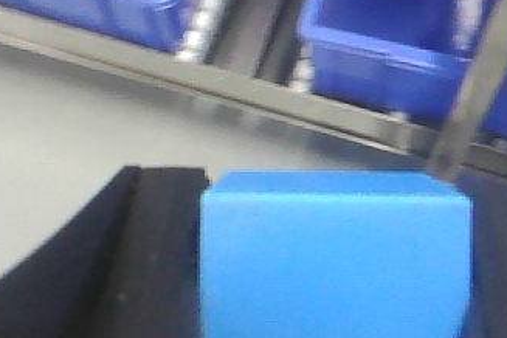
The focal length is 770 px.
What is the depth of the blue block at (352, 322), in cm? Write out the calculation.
Actual size ≈ 3.2 cm
Edges: (204, 321), (461, 324)
Apparent size = √((461 − 204)² + (324 − 321)²) = 257 px
Distance from the camera = focal length × actual size / apparent size = 770 × 3.2 / 257 = 9.6 cm
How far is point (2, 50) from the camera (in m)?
1.320
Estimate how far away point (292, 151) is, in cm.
123.7
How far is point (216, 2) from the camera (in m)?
1.132
